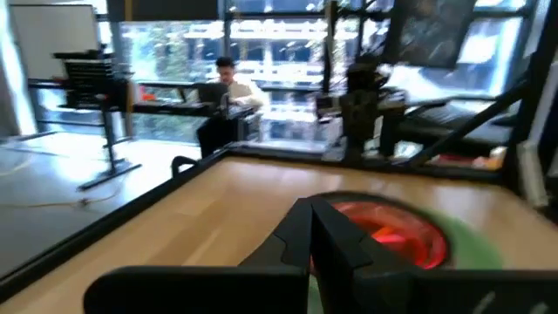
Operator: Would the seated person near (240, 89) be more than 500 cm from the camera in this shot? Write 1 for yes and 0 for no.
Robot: 0
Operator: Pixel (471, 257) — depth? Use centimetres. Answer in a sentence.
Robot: In camera coordinates, pixel (471, 257) has a depth of 34.4 cm.
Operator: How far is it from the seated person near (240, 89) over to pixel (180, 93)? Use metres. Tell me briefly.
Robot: Straight-line distance, the seated person near (240, 89) to pixel (180, 93): 0.511 m.
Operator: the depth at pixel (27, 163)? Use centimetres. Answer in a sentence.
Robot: Pixel (27, 163) lies at roughly 302.7 cm from the camera.
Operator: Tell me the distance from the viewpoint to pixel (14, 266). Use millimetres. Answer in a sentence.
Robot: Pixel (14, 266) is at a depth of 336 mm.
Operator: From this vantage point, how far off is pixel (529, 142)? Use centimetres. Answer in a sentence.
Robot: Pixel (529, 142) lies at roughly 62.0 cm from the camera.
